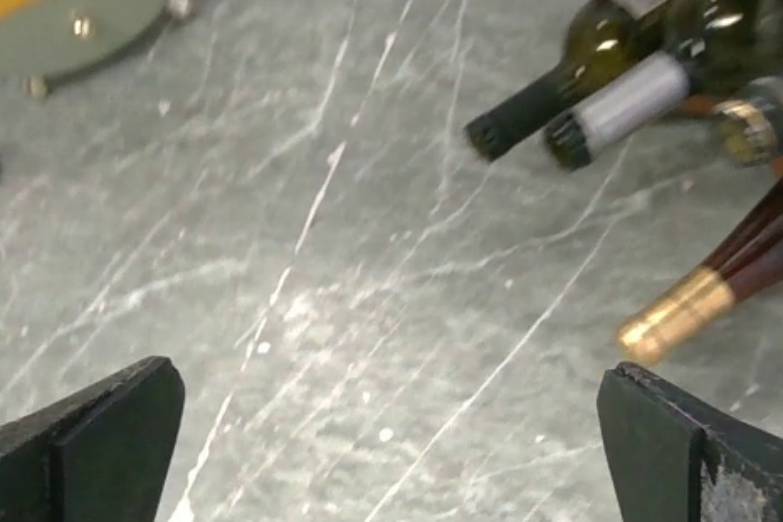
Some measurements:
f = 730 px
For a person standing where the camera is and facing the same way, which hand, right or left, is farther from the gold-capped bottle near (725, 272)?
a) left
b) right
a
If y increases upward from the bottom of the image, is the y of the dark green wine bottle near (590, 54) minus the y of the gold-capped bottle near (725, 272) negative or positive?
a) negative
b) positive
b
To slide the dark green wine bottle near (590, 54) toward the gold-capped bottle near (725, 272), which way should I push it, left or right, from the camera's view?
a) right
b) left
a
Measuring in pixels up from the bottom edge of the photo, is the gold-capped bottle near (725, 272) at a lesser height than the dark green wine bottle near (590, 54)?
a) yes
b) no
a
